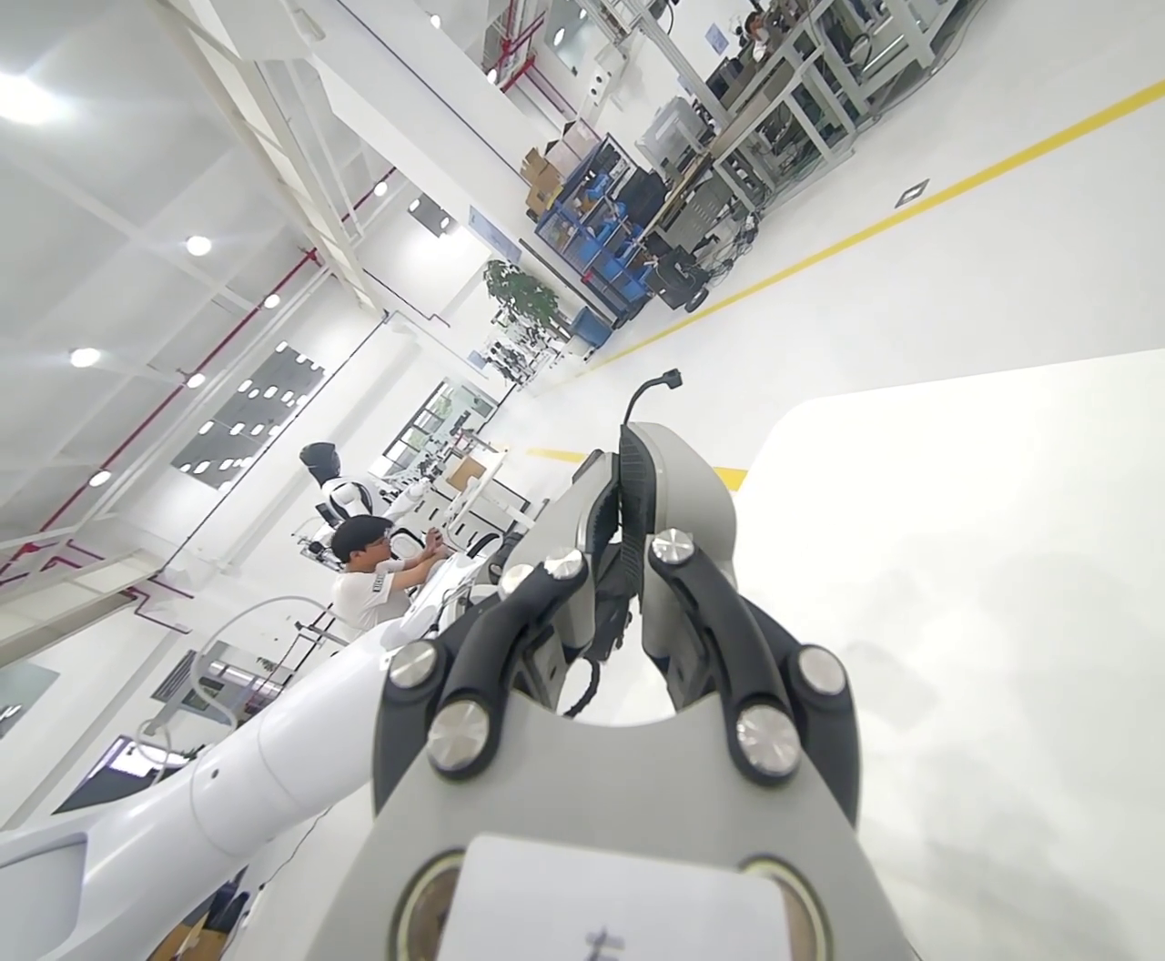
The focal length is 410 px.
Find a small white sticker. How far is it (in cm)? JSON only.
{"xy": [528, 899], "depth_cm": 4.4}
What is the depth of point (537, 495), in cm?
362.7
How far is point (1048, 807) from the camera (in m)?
0.192
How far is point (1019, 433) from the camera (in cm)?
30.6
